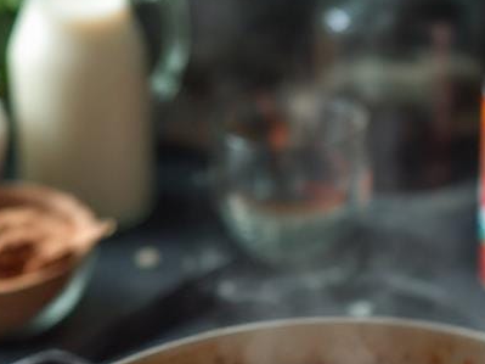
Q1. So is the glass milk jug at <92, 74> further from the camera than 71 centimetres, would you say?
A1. Yes

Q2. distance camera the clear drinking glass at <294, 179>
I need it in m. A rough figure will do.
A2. That's 1.21 metres.

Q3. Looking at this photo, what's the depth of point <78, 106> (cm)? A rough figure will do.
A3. About 118 centimetres from the camera.

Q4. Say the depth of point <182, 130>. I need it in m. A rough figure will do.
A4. Close to 1.35 metres.

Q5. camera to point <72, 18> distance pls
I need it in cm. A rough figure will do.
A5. 116 centimetres or so.

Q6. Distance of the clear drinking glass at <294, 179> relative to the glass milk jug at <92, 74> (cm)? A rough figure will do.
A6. approx 13 centimetres

